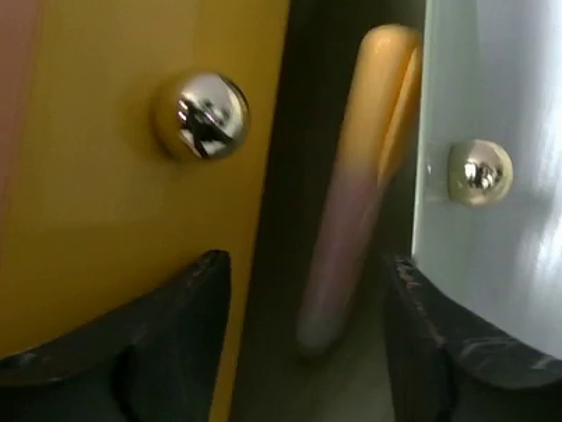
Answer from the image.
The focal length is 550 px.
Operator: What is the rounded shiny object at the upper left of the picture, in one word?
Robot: knob
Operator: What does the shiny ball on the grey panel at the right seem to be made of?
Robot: polished metal
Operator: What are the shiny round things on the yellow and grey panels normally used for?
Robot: pulling something open
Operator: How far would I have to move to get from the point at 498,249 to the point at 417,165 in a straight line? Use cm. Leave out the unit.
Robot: 9
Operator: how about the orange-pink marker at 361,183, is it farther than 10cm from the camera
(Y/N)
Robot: Y
